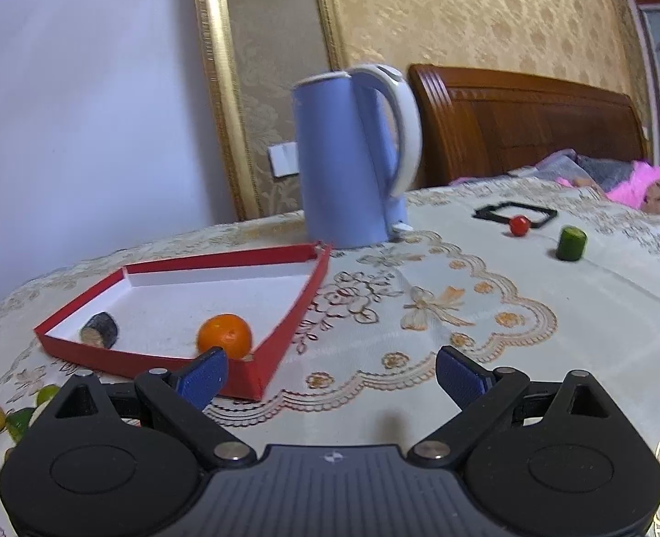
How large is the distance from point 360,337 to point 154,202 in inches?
35.95

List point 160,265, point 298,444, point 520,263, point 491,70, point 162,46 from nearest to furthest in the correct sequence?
point 298,444, point 520,263, point 160,265, point 162,46, point 491,70

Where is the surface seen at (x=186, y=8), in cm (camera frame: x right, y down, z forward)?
(-44.9, -80.8, 76.5)

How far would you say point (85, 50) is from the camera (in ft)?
2.312

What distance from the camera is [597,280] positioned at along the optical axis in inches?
9.93

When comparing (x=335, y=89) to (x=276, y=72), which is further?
(x=276, y=72)

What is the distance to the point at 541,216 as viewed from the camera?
434 millimetres

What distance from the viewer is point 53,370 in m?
0.262

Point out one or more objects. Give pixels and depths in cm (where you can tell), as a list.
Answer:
- wooden headboard (519, 118): 107.3 cm
- red ball (519, 225): 37.6 cm
- blue kettle (352, 156): 40.4 cm
- lace tablecloth (541, 306)
- green cylinder (571, 242): 29.1 cm
- red box lid (270, 350): 22.2 cm

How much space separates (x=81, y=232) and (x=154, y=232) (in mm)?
262

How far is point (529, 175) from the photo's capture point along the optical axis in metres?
1.005

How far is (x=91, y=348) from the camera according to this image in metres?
0.234

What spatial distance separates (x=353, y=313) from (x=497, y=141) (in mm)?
1073

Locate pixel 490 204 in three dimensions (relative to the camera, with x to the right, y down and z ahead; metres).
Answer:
(0.256, -0.102, 0.498)

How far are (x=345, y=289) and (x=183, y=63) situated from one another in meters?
0.930

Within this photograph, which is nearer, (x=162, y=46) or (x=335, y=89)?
(x=335, y=89)

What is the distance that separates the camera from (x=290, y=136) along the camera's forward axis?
0.913 metres

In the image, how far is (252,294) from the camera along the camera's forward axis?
351 mm
